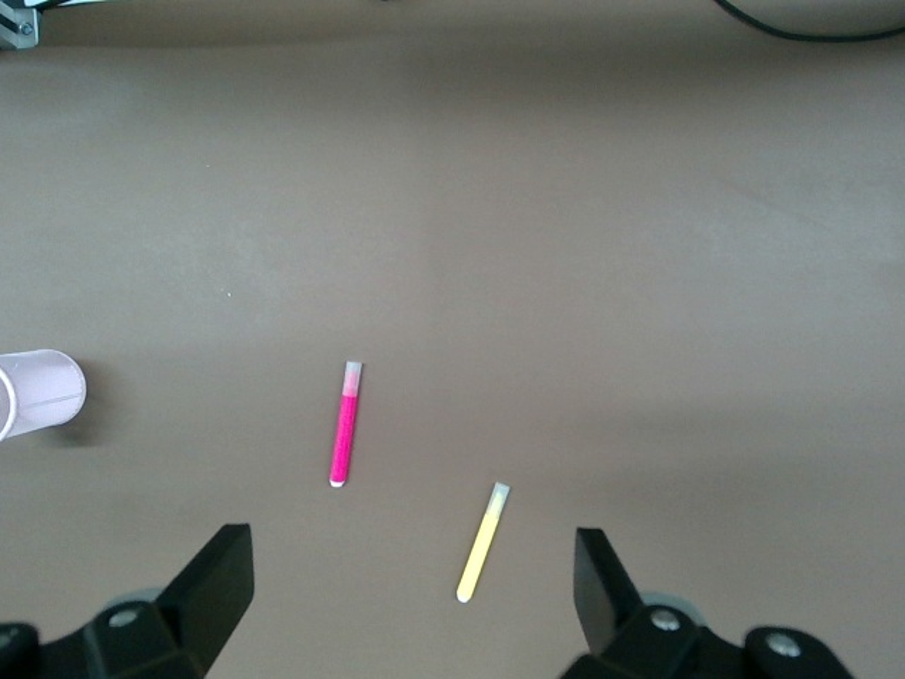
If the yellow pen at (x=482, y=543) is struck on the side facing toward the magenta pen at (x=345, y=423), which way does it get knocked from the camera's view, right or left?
Right
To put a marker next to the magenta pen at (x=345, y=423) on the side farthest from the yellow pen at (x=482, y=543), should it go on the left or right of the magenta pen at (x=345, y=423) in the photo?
Left
